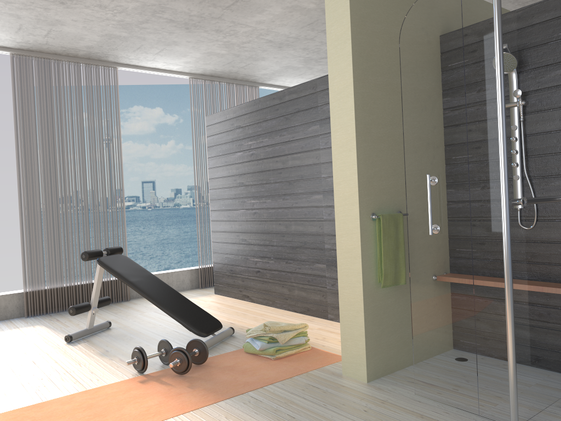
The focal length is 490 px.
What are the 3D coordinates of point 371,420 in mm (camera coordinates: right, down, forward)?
(436, 1004, 2321)

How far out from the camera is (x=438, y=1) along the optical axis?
235 cm

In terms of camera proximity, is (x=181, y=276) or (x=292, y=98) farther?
(x=181, y=276)

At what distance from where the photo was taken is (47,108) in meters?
5.22

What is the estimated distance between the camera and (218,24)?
4.57m

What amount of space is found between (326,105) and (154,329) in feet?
8.13

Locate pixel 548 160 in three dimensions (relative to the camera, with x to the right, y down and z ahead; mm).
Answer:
(1321, -244, 2393)

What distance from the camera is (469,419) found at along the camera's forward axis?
7.49 ft

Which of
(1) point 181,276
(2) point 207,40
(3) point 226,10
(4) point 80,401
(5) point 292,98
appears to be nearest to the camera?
(4) point 80,401

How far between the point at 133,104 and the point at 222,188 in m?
30.8

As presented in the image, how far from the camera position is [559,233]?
8.05 ft

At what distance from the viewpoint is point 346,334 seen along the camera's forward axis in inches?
115

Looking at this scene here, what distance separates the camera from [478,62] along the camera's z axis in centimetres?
221

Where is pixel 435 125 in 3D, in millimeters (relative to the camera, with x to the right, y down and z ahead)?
(763, -417, 2396)

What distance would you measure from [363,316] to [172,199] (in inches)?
1285

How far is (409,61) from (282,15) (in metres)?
2.27

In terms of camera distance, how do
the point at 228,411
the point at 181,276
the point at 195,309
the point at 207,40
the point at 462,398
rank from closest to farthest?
the point at 462,398 < the point at 228,411 < the point at 195,309 < the point at 207,40 < the point at 181,276

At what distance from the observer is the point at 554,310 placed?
240cm

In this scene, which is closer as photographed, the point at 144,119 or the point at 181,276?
the point at 181,276

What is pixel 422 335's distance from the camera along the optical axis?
2516mm

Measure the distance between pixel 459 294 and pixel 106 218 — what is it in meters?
4.31

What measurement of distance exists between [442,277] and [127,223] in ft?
110

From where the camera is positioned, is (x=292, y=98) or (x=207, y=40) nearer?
(x=292, y=98)
